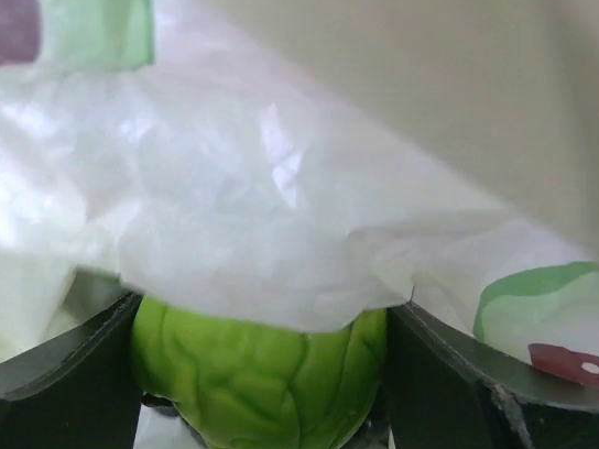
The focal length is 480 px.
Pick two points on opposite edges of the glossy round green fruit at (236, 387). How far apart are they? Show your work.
Real size: about 5.9 cm
Endpoints: (137, 382), (376, 396)
Size in pixels = sqrt((376 - 137)^2 + (396 - 382)^2) = 239 px
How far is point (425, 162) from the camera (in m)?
0.206
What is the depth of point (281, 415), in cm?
10.2
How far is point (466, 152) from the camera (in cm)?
21.1
